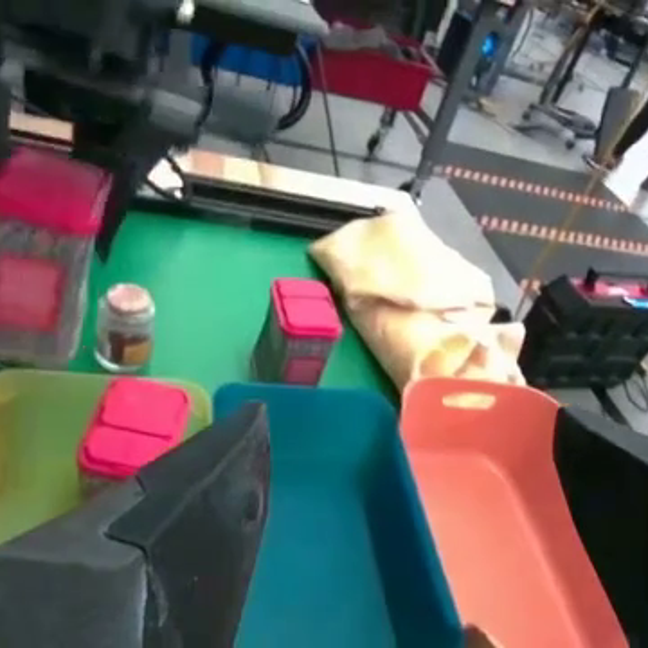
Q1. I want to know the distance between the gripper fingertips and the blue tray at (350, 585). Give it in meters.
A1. 0.304 m

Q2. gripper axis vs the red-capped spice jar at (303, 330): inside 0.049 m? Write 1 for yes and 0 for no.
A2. 0

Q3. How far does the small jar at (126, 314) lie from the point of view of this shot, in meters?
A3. 0.417 m

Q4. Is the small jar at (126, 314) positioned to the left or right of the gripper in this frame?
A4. left

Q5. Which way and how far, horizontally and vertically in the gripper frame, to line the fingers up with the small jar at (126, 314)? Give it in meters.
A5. left: 0.180 m, down: 0.082 m

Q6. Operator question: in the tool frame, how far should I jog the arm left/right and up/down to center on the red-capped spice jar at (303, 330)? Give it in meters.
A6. left: 0.055 m, down: 0.096 m

